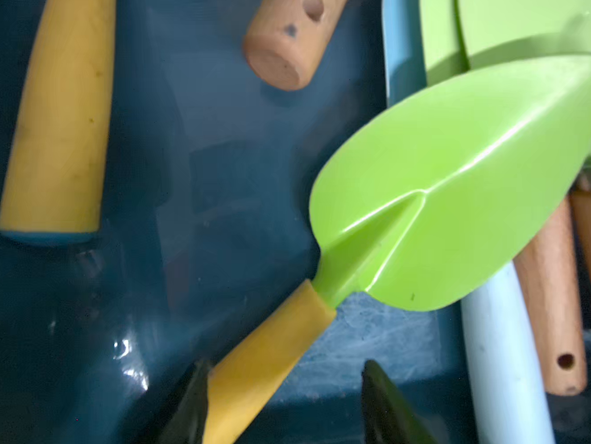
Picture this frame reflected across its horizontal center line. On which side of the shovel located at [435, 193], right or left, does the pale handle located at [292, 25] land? left
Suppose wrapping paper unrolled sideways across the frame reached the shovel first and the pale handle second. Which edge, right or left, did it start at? right
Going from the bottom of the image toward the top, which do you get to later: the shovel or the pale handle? the pale handle
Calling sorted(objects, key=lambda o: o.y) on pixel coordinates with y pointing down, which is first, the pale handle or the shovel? the pale handle
